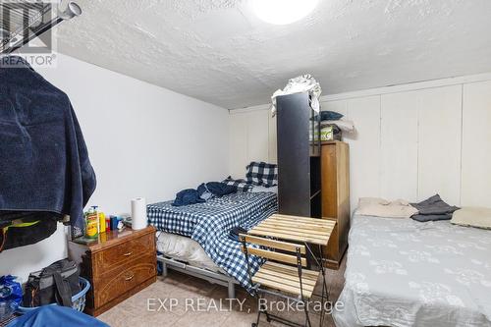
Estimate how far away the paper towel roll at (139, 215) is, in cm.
229.7
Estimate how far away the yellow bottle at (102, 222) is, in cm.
220.7
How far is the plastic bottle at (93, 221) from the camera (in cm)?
206.6
